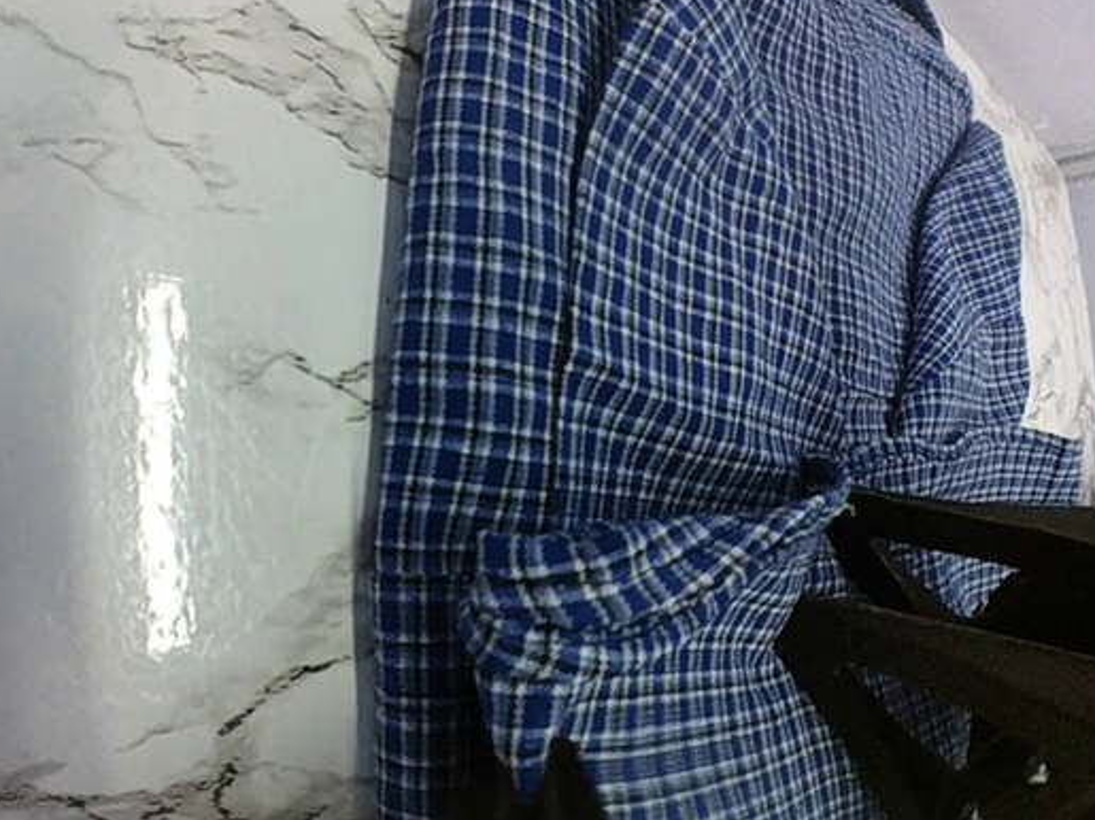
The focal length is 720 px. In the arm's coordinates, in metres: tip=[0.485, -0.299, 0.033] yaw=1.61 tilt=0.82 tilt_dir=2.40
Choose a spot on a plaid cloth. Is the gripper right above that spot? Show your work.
Plaid cloth: pixel (711, 264)
Spot straight below the gripper: (447, 727)
Offset right in the image ≈ 0.054 m
Offset up in the image ≈ 0.084 m
Image right, in the arm's axes = (cos(yaw), sin(yaw)) = (cos(1.61), sin(1.61)) = (-0.039, 0.999)
Image up, in the arm's axes = (-sin(yaw), cos(yaw)) = (-0.999, -0.039)
Move = offset right × image right + offset up × image up = 0.054 × (-0.039, 0.999) + 0.084 × (-0.999, -0.039) = (-0.086, 0.051) m
Target = tip + move = (0.485, -0.299) + (-0.086, 0.051) = (0.399, -0.248) m
Distance to move = √((-0.086)² + 0.051²) = 0.100 m
Lined up (within 0.02 m)? 0.100 ≥ 0.02, so no
